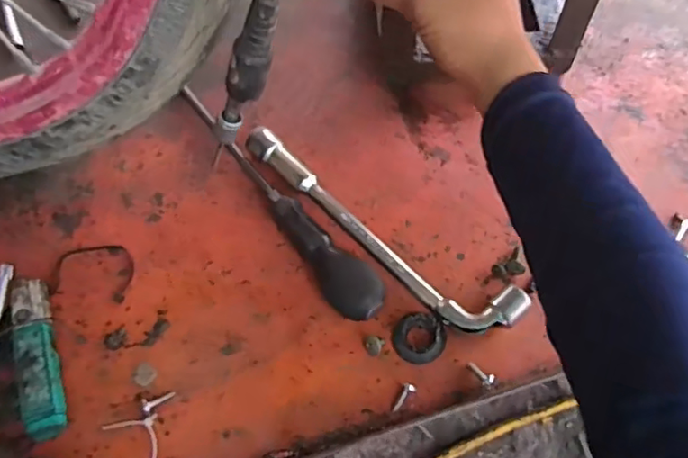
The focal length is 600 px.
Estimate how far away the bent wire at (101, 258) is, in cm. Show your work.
Edges: (53, 274), (134, 274)
Actual size across the view ≈ 5.7 cm
Size in the image = 134 - 53 = 81 px
Depth = focal length × actual size / size in the image = 600 × 5.7 / 81 = 42.2 cm
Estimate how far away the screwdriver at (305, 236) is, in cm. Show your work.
Edges: (180, 94), (384, 299)
Actual size across the view ≈ 21.0 cm
Size in the image = √((384 - 180)² + (299 - 94)²) = 289 px
Depth = focal length × actual size / size in the image = 600 × 21.0 / 289 = 43.6 cm
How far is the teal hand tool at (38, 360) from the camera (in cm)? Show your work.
Edges: (27, 278), (46, 441)
Actual size across the view ≈ 10.4 cm
Size in the image = √((46 - 27)² + (441 - 278)²) = 164 px
Depth = focal length × actual size / size in the image = 600 × 10.4 / 164 = 38.0 cm
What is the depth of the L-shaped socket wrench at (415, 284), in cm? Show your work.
Edges: (246, 145), (519, 319)
Actual size across the view ≈ 23.1 cm
Size in the image = √((519 - 246)² + (319 - 145)²) = 324 px
Depth = focal length × actual size / size in the image = 600 × 23.1 / 324 = 42.8 cm
